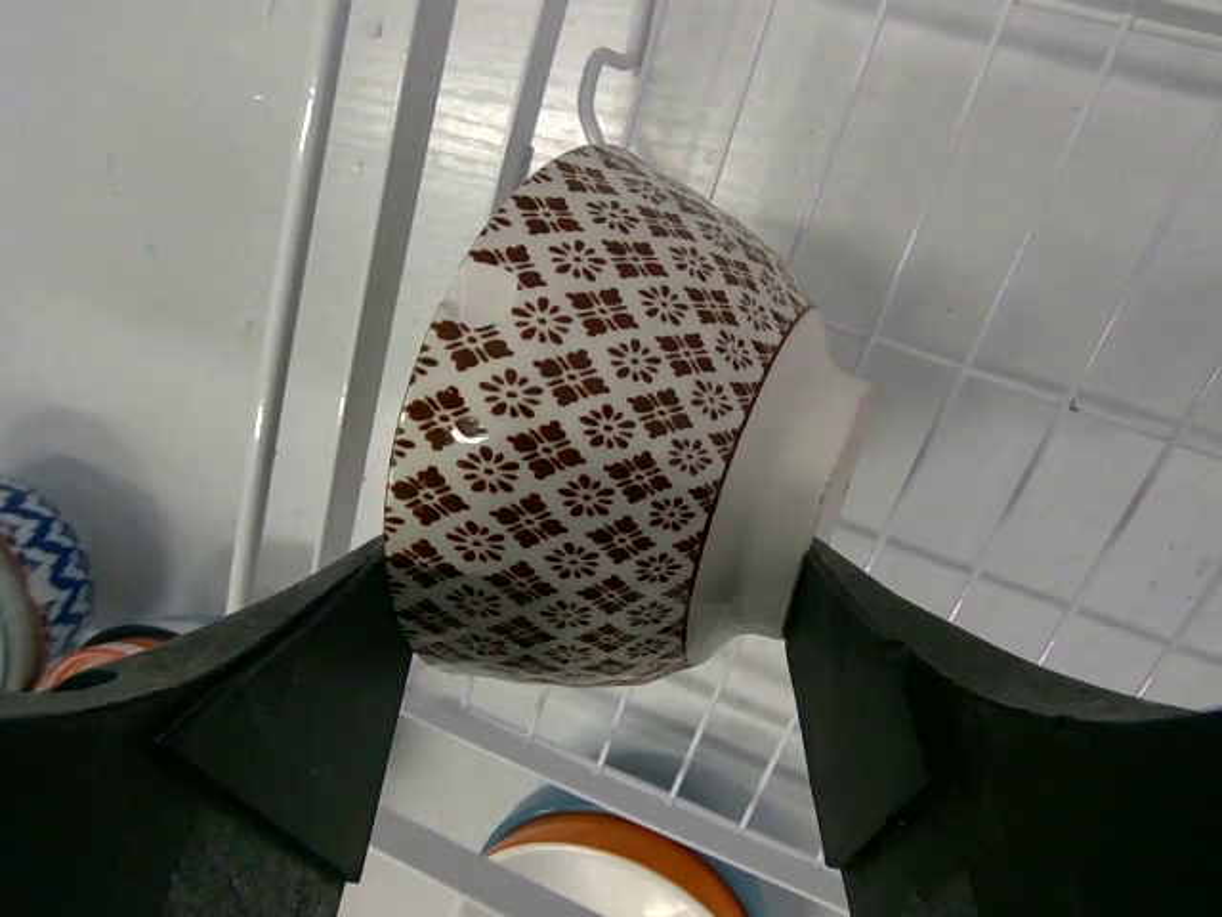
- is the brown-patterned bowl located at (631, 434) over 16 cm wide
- No
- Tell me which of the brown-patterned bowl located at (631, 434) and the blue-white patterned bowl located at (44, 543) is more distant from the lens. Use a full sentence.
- In terms of distance to the camera, between the brown-patterned bowl located at (631, 434) and the blue-white patterned bowl located at (44, 543) the larger belongs to the blue-white patterned bowl.
